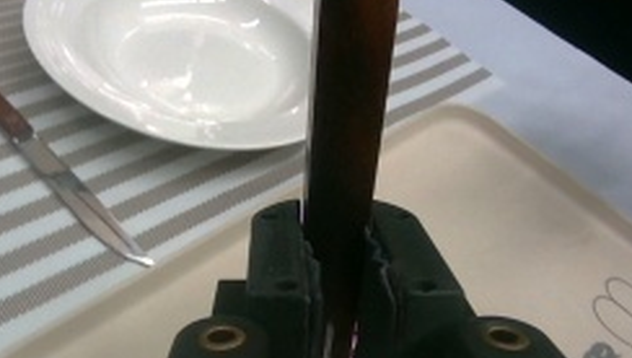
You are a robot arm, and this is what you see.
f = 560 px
[request] Of point (506, 86) and point (423, 211), which is a longer way from the camera?
[reply] point (506, 86)
[request] From the camera's point of view, is point (410, 136) or point (205, 247) farther away?
[reply] point (410, 136)
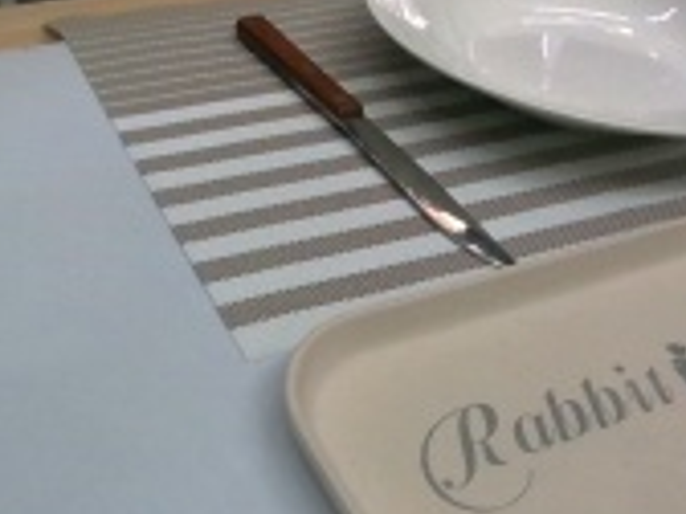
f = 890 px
[request] Of point (569, 254) and point (549, 30), which is a longer way from the camera?
[reply] point (549, 30)
[request] From the camera's point of view, is point (675, 91) or point (222, 446) farther away?
[reply] point (675, 91)
